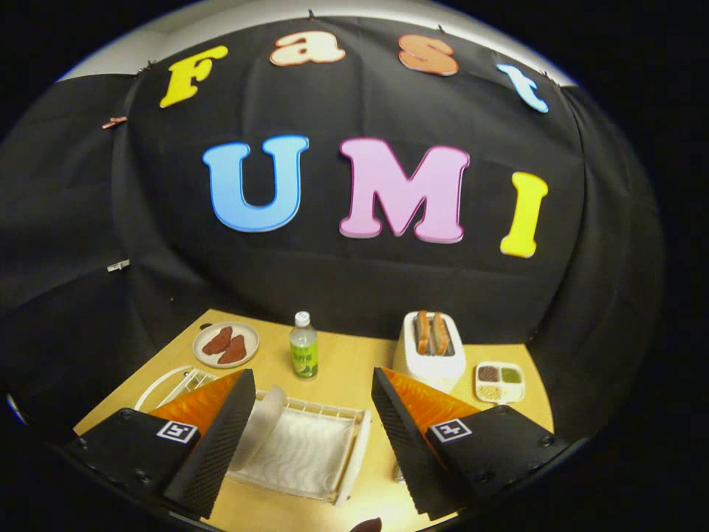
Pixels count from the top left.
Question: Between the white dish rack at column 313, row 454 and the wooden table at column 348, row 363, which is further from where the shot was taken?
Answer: the wooden table

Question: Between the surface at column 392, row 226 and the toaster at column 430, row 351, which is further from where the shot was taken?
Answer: the surface at column 392, row 226

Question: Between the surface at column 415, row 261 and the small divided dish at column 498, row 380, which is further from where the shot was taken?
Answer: the surface at column 415, row 261

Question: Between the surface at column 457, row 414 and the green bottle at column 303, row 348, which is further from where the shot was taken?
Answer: the green bottle at column 303, row 348

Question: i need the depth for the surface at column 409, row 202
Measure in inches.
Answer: around 23.8 inches

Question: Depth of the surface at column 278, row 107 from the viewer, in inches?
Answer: around 19.9 inches

